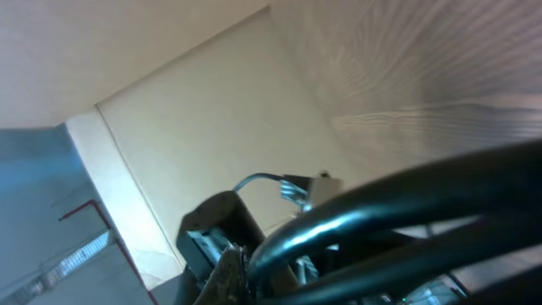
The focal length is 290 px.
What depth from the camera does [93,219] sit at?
2.484 meters

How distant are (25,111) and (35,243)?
200.5 cm

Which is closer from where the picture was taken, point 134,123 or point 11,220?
point 134,123

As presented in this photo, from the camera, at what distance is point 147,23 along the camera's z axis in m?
0.561

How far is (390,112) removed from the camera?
38.3cm

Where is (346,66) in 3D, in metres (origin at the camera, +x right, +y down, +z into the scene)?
(0.116, -0.133, 0.451)

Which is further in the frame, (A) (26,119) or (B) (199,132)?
(B) (199,132)

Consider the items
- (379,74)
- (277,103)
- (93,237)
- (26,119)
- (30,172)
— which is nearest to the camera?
(379,74)

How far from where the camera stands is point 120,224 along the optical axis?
0.959m

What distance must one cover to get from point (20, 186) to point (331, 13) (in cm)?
261.9

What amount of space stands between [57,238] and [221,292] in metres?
2.780

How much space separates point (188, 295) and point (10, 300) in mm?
2421

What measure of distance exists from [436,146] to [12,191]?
269.9cm

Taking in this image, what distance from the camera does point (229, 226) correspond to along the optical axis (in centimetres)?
25.1

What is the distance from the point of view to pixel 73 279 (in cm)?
221.0

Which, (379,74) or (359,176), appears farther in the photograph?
(359,176)

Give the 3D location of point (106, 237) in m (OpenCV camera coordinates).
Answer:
(-1.455, 0.756, 2.521)

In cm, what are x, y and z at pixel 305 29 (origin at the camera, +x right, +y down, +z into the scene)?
(6.5, -23.5, 55.7)

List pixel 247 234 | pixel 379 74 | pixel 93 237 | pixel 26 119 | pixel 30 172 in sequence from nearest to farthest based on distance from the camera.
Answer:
pixel 247 234 → pixel 379 74 → pixel 26 119 → pixel 30 172 → pixel 93 237

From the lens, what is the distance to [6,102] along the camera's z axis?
0.572 meters

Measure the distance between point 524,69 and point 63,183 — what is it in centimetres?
290.5

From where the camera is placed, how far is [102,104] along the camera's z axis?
0.915m

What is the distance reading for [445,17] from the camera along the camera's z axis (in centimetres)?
21.0
